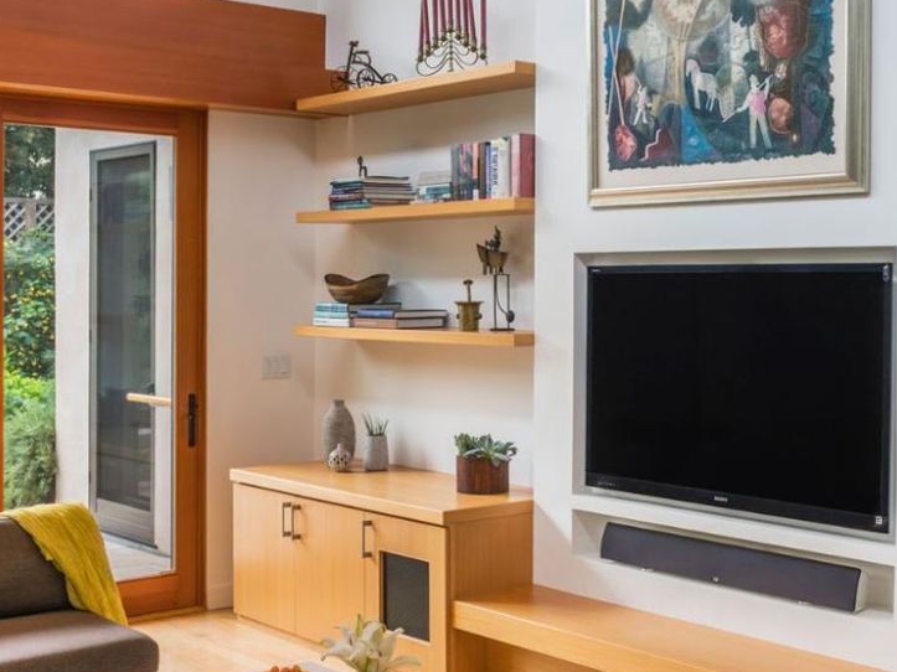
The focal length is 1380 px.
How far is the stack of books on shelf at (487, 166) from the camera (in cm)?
513.7
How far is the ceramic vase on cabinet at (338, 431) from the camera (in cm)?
585.5
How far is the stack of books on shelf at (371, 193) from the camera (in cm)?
572.3
